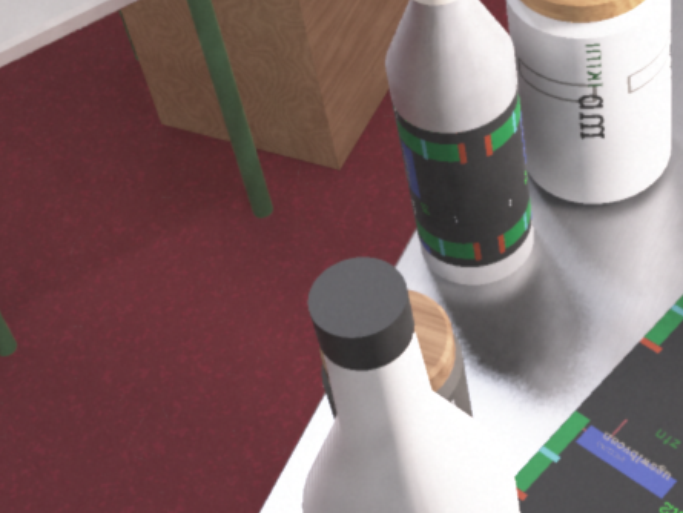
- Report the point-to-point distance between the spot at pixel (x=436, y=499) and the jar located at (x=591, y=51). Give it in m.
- ~0.323 meters
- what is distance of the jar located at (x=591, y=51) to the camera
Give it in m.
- ~0.786 meters
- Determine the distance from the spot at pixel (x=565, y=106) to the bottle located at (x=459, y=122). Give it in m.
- ~0.082 meters
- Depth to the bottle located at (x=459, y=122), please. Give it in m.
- ~0.764 meters
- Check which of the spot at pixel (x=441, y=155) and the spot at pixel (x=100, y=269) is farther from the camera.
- the spot at pixel (x=100, y=269)
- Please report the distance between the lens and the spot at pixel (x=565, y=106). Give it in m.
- ~0.821 meters
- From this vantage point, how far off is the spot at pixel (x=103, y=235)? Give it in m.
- ~2.212 meters
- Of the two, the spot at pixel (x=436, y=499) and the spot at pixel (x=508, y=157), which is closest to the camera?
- the spot at pixel (x=436, y=499)
